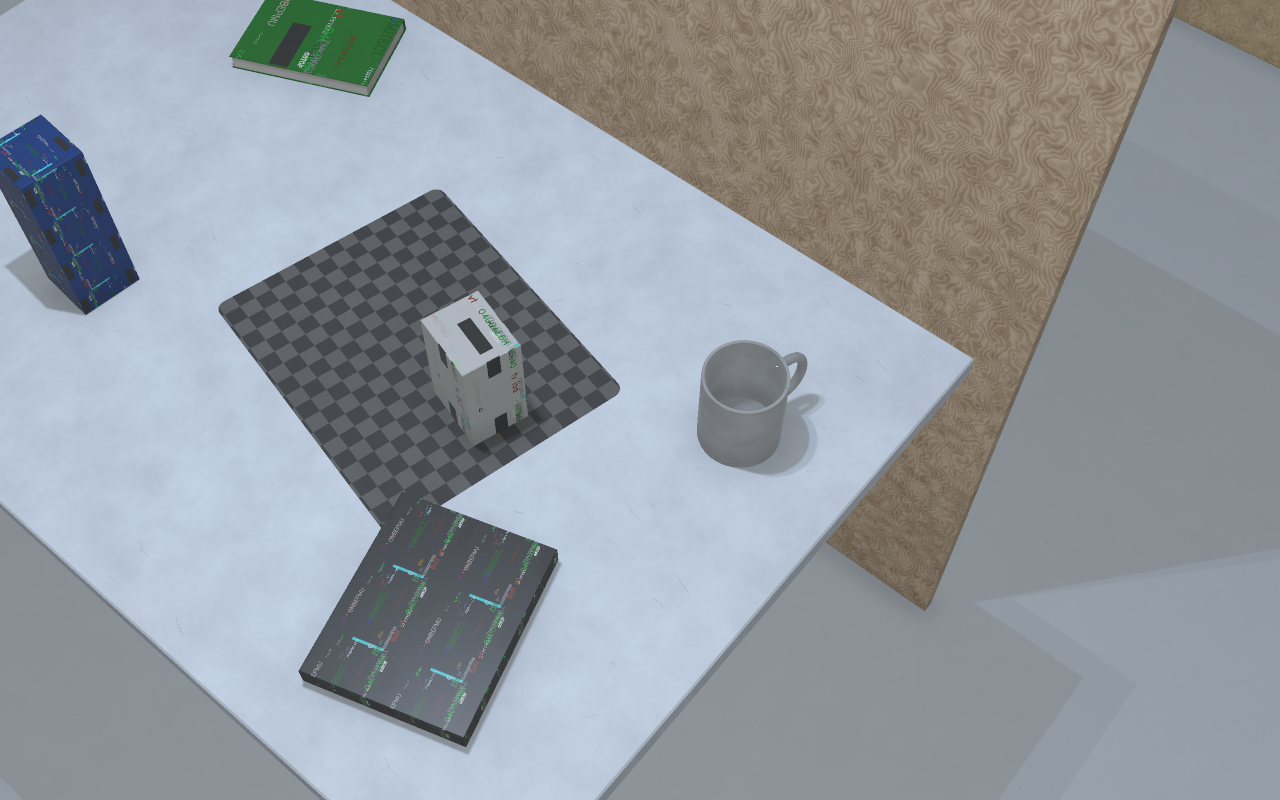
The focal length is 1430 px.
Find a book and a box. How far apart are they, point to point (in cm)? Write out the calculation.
Book: at (319, 44), depth: about 169.5 cm
Box: at (63, 214), depth: about 138.7 cm
Gap across the image: about 30.1 cm
Depth gap = 169.5 - 138.7 = 30.8 cm
Total distance = sqrt(gap across the image^2 + depth gap^2) = sqrt(30.1^2 + 30.8^2) = 43.1 cm
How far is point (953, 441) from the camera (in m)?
1.902
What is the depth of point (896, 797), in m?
2.100
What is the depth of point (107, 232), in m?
1.444
